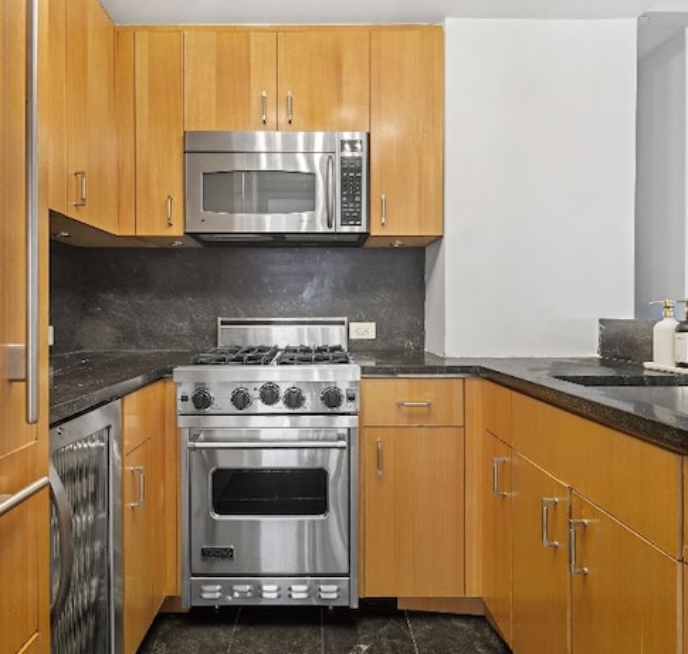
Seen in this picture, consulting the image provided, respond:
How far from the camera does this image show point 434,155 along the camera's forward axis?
261cm

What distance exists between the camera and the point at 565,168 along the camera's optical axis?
8.60 ft

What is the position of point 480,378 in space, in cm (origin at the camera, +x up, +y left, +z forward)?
(-19, -50, 230)

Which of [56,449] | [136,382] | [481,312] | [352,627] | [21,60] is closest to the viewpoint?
[21,60]

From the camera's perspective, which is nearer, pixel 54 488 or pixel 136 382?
pixel 54 488

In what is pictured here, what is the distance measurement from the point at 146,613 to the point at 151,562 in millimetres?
156

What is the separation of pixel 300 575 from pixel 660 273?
7.83ft

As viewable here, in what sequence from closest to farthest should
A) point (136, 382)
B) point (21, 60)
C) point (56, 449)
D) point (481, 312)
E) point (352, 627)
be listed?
point (21, 60)
point (56, 449)
point (136, 382)
point (352, 627)
point (481, 312)

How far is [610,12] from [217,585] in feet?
9.04

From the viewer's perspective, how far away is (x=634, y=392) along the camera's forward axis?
1902 mm

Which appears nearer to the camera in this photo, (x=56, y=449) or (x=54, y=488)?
(x=54, y=488)

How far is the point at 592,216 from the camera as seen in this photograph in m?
2.64

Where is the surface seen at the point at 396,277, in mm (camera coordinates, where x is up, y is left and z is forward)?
(242, -252, 2958)

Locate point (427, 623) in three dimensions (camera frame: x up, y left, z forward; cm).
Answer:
(-109, -30, 228)

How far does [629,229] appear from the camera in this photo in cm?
264

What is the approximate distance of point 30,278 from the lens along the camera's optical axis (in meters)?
0.94

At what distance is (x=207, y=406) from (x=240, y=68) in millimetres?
1429

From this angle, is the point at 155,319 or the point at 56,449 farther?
the point at 155,319

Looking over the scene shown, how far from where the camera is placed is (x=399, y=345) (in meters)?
2.96

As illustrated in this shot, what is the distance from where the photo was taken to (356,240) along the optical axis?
2.78 meters

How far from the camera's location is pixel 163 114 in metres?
2.53

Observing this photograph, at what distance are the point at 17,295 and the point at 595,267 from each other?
2.35 m

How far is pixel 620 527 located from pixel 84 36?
7.21 ft
